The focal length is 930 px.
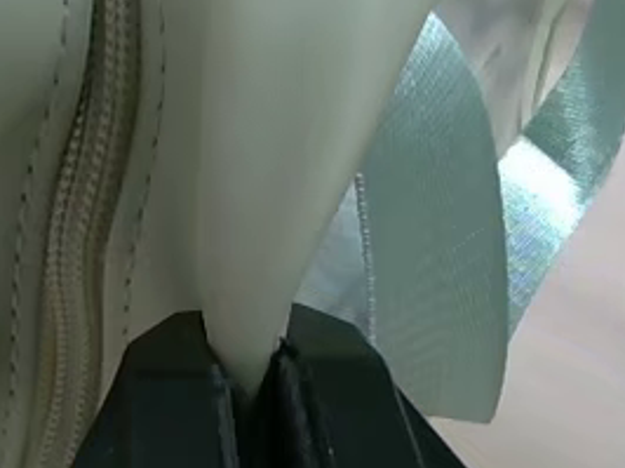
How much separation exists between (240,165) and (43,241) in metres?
0.030

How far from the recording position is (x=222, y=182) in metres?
0.088

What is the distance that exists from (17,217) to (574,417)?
20.1 cm

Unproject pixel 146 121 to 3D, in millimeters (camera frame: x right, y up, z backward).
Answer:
(-17, 12, -97)

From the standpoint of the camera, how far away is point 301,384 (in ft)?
0.248

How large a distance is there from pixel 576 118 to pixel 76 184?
0.150 meters

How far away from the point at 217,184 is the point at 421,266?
0.158 feet

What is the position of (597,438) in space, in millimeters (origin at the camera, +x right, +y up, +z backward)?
(76, -55, -262)

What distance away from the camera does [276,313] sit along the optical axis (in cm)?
8.6

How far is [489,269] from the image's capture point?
13.5 centimetres

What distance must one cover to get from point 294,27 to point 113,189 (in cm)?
2.8

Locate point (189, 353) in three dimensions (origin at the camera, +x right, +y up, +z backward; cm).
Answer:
(-1.1, -1.1, -8.2)

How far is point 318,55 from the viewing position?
0.282 feet

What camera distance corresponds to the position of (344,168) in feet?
0.284

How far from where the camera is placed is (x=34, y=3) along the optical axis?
92 millimetres

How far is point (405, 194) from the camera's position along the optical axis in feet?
0.400

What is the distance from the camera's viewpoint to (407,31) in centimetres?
9.2
